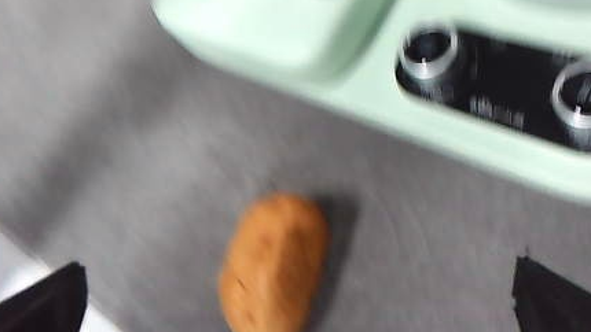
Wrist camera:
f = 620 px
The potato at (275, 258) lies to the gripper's left.
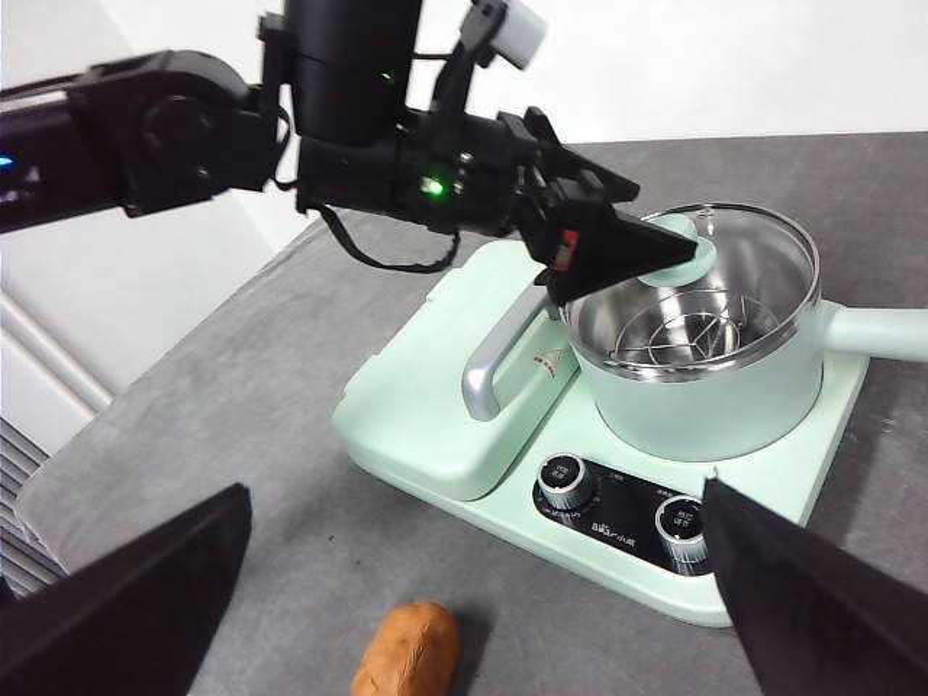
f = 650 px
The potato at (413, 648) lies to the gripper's left.
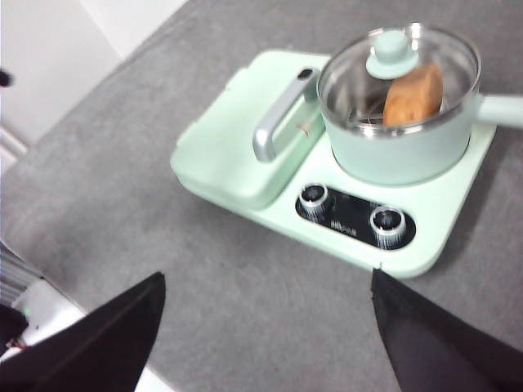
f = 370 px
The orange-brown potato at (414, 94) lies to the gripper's right.
